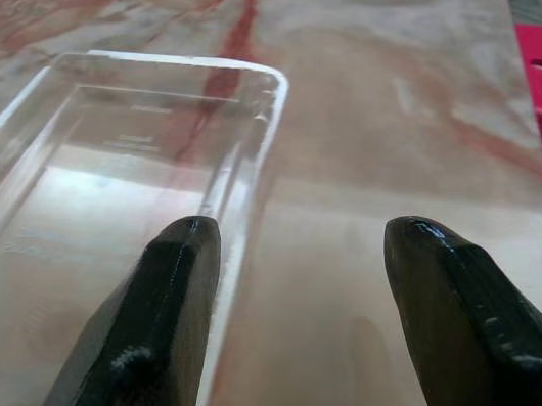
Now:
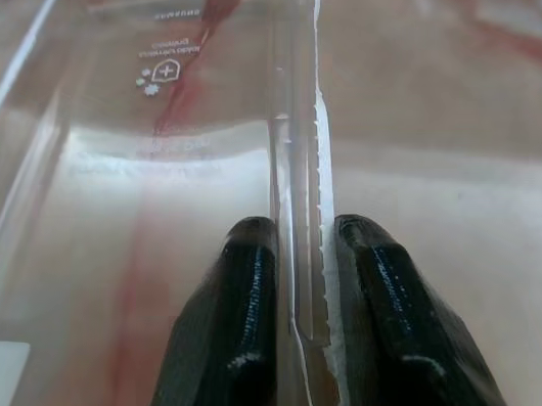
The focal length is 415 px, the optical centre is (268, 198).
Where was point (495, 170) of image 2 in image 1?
hidden
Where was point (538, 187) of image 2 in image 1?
hidden
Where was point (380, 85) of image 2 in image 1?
[363, 177]
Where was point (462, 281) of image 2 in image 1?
hidden
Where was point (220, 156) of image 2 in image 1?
hidden
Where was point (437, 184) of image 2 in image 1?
hidden
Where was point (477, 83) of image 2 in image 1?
[451, 179]
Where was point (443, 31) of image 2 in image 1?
[421, 127]
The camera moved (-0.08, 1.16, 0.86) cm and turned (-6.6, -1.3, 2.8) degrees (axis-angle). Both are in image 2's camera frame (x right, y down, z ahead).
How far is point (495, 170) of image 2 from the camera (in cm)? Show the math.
Match in image 1: hidden, so can't triangulate
Estimated depth ≈ 12.2 cm
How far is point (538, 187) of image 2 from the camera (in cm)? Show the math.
Match in image 1: hidden, so can't triangulate
Estimated depth ≈ 11.7 cm
